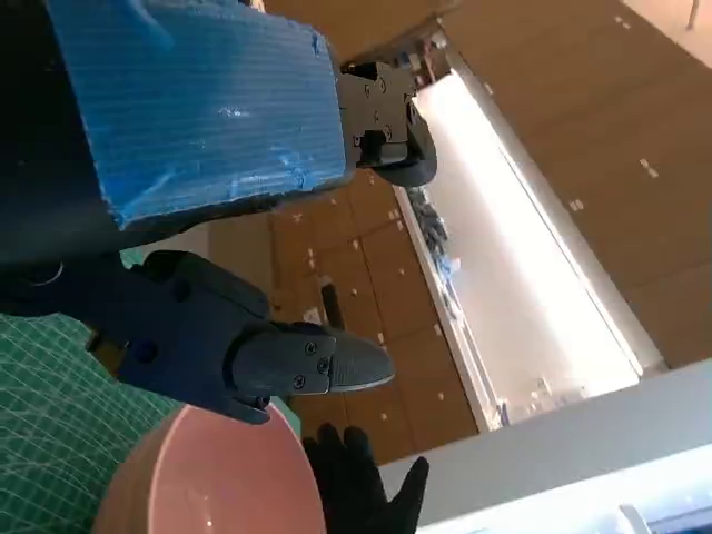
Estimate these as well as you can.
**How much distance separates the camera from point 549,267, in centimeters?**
215 cm

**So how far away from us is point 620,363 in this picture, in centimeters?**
178 cm

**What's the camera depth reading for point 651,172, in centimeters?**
183 cm

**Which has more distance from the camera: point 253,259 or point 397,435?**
point 253,259

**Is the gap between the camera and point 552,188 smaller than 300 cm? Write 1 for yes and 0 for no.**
1

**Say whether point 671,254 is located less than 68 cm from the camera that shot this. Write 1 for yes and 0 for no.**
0

